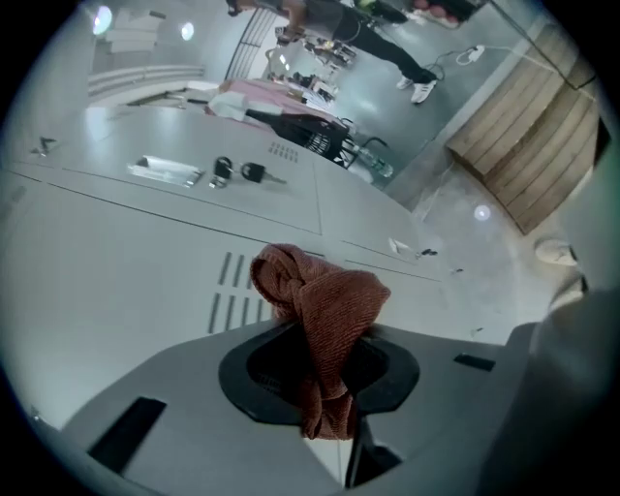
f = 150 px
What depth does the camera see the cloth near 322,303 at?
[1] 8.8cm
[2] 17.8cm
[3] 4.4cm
1

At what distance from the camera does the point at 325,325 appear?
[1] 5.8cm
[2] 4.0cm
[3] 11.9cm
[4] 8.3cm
4

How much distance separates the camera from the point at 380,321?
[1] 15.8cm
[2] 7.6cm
1

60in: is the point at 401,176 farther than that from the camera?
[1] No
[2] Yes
1

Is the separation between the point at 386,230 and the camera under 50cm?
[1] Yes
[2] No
1

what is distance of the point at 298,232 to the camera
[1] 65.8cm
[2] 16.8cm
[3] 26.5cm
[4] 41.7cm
2

